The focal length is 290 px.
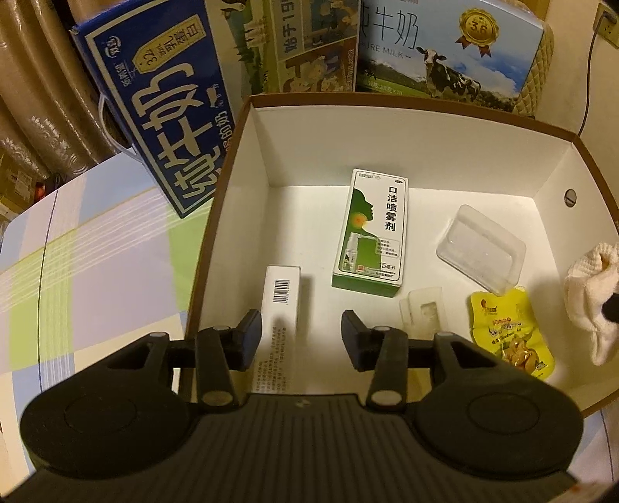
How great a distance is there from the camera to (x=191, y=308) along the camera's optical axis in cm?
13.0

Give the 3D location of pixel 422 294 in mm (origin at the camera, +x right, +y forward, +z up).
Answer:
(96, 215, -39)

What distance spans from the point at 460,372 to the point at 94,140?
4.979 feet

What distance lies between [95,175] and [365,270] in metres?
0.407

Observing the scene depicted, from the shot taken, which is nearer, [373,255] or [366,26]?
[373,255]

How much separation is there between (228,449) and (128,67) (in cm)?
22.2

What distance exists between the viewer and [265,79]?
0.243 meters

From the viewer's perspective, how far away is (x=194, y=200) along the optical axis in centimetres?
29.1

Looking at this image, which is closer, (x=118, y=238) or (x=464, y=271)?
(x=464, y=271)

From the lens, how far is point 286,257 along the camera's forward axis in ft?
0.877

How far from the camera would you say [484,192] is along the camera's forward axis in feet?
0.947

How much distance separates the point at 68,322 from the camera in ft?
0.790

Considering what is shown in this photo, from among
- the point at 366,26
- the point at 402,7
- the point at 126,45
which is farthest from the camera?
the point at 366,26

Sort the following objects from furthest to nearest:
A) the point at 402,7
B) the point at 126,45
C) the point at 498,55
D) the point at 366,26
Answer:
the point at 366,26 → the point at 402,7 → the point at 498,55 → the point at 126,45

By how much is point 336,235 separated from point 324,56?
197 millimetres

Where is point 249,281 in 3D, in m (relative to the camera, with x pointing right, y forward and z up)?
(-0.041, 0.223, -0.028)

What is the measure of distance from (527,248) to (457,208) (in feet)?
0.326

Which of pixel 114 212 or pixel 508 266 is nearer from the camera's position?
pixel 508 266

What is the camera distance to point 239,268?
198mm

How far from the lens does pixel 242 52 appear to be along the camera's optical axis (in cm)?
20.4

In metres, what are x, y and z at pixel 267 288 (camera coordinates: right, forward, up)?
(-0.026, 0.211, -0.032)

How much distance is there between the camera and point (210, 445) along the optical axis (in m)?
0.044

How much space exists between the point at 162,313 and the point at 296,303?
5.38 inches
